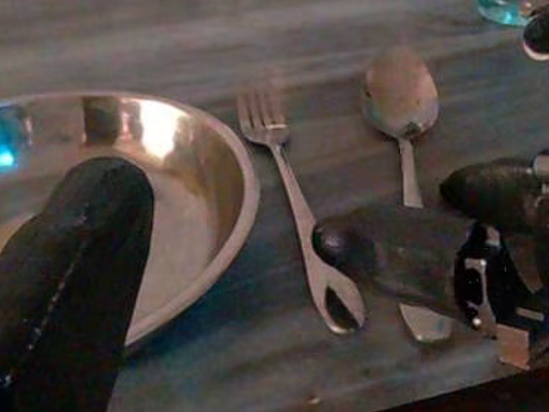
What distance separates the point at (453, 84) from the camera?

About 33.9 centimeters.

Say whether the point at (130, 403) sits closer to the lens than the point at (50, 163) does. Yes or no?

Yes.

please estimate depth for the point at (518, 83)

About 34.0 centimeters.

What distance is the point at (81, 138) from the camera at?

About 26.4 centimeters.

